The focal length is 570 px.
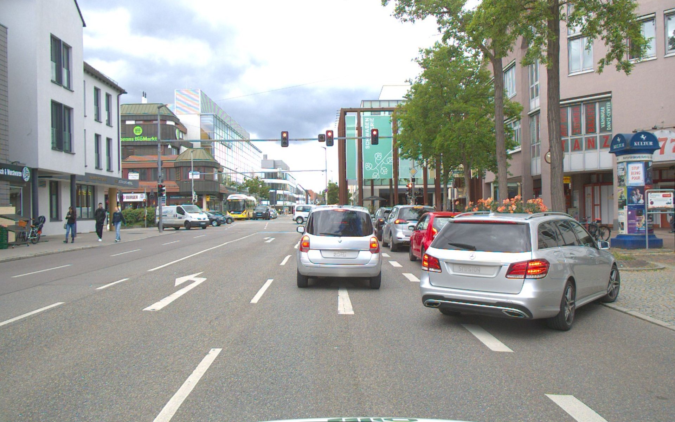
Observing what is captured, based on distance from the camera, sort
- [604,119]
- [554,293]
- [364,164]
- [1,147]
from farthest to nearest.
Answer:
[364,164] → [604,119] → [1,147] → [554,293]

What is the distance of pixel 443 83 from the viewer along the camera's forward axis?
26.4 metres

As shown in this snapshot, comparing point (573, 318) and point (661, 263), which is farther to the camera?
point (661, 263)

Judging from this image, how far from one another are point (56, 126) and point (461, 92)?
20589 millimetres

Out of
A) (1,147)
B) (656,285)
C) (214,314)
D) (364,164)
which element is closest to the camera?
(214,314)

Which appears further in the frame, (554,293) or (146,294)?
(146,294)

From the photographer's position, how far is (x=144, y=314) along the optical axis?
8.10m

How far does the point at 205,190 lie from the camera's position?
75.9 m

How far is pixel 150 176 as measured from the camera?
76.8 meters

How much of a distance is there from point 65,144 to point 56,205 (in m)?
6.55

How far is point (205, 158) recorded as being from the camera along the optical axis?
76494 millimetres

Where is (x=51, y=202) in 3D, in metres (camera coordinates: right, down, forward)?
(-17.34, -0.27, 33.75)

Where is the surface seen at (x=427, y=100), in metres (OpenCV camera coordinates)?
(4.03, -4.85, 27.01)

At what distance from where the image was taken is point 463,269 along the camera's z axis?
721cm

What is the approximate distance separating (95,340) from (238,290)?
161 inches

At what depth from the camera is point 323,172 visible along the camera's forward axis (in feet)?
227

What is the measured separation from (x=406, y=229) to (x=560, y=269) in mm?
13121

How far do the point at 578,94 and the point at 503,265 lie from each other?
2868cm

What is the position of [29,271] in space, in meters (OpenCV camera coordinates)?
(-8.03, 1.56, 14.55)

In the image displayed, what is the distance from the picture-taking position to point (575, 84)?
3249 centimetres

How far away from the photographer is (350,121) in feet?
226

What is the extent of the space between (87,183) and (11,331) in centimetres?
3328

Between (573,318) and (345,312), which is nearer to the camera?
(573,318)
